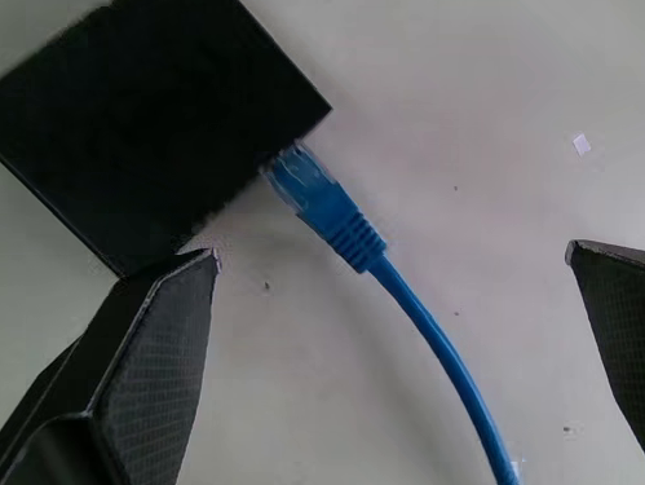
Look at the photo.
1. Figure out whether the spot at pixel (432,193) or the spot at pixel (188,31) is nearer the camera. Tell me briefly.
Closer: the spot at pixel (188,31)
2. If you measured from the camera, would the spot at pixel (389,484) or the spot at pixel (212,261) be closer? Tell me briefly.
The spot at pixel (212,261).
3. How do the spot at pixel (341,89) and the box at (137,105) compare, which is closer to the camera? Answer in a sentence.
The box at (137,105) is nearer the lens.
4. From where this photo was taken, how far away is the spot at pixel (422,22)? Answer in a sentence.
The depth is 13.7 centimetres.
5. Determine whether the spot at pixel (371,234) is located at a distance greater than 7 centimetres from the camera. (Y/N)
Y
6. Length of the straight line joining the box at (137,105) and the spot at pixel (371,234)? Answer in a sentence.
My estimate is 5.7 centimetres.
